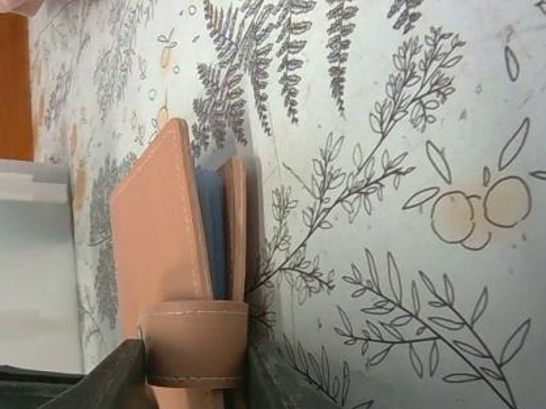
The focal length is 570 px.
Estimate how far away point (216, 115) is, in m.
0.18
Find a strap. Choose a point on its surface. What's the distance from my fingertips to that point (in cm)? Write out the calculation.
Where the fingertips would meet: pixel (194, 357), depth ~ 14.9 cm
Strap: pixel (193, 329), depth ~ 13.8 cm
Ahead = object depth - fingertip depth = 13.8 - 14.9 = -1.1 cm
Right of the fingertips ~ 0.0 cm
Down from the fingertips ~ -0.8 cm
Total distance = sqrt(ahead**2 + right**2 + down**2) = sqrt((-1.1)**2 + 0.0**2 + (-0.8)**2) = 1.4 cm
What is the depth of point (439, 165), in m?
0.10
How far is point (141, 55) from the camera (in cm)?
24.8
